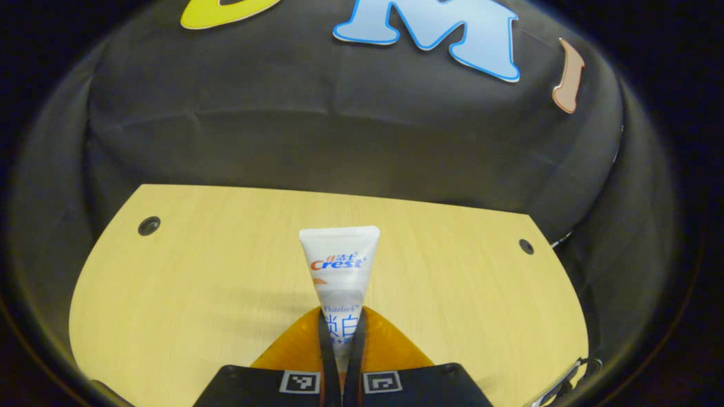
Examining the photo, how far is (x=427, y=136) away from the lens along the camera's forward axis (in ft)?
1.438

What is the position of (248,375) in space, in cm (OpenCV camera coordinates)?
(-4.2, 7.4, 5.1)

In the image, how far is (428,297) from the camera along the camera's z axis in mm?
305

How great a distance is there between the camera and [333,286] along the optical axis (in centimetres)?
10.9

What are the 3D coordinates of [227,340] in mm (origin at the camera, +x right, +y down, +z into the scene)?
(-165, 194, 189)

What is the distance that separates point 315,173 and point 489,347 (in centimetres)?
51.3

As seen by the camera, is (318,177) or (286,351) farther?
(318,177)

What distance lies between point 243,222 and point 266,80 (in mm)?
325

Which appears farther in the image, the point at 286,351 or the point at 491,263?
the point at 491,263

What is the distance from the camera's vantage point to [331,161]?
0.467 meters

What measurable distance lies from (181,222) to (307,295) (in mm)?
312

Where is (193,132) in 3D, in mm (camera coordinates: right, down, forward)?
(-388, -203, 385)

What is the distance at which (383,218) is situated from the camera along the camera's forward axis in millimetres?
453

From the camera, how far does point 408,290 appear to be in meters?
0.312

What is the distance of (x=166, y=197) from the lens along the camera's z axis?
1.265ft

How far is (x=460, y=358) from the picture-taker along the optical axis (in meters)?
0.220

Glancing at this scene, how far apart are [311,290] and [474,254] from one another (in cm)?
32.8

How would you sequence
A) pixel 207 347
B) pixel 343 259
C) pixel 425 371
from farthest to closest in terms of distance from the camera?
pixel 207 347 → pixel 343 259 → pixel 425 371

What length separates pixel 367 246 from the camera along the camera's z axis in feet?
0.353

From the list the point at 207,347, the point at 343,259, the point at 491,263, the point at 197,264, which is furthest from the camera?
the point at 491,263

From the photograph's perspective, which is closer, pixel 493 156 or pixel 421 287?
pixel 421 287

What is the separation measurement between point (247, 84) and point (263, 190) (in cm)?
27.6

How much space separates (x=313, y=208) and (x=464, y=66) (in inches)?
18.34
